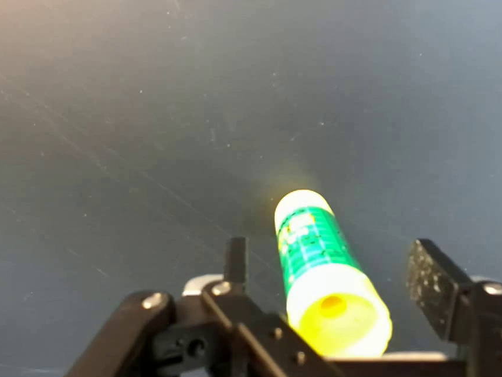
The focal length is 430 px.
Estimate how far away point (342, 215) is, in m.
0.238
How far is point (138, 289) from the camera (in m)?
0.254
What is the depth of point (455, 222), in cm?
23.9
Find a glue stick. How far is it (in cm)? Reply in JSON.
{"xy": [338, 312], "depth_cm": 13.9}
